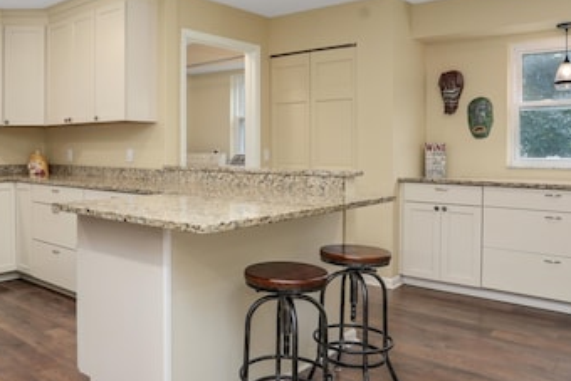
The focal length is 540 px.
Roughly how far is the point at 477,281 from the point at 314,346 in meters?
2.01

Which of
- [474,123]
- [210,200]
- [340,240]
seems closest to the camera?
[210,200]

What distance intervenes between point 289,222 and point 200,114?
5.35m

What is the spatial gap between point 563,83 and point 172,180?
3.03m

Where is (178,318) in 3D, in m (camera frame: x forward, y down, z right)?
(2.19, 0.52, -0.44)

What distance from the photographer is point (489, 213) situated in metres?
4.50

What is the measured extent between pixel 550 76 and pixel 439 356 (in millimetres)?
2728

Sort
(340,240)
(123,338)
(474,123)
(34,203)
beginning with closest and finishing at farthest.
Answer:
(123,338), (340,240), (34,203), (474,123)

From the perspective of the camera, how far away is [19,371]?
2669 mm

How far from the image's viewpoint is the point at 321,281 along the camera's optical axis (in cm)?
224

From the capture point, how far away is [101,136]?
15.3 ft

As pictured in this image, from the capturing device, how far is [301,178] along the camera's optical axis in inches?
111

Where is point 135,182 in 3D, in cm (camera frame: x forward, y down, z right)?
(436, -7, -126)

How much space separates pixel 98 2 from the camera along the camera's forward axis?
407 cm

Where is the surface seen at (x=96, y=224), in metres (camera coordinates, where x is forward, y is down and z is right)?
(2.36, 0.15, -0.86)

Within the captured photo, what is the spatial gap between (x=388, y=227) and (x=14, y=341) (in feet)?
9.91

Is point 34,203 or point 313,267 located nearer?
point 313,267

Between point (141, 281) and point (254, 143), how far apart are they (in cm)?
308

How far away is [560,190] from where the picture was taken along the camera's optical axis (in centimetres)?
422

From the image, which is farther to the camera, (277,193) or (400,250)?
(400,250)

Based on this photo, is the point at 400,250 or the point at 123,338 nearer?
the point at 123,338

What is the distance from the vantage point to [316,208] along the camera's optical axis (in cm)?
242

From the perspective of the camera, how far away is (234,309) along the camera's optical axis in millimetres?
2485
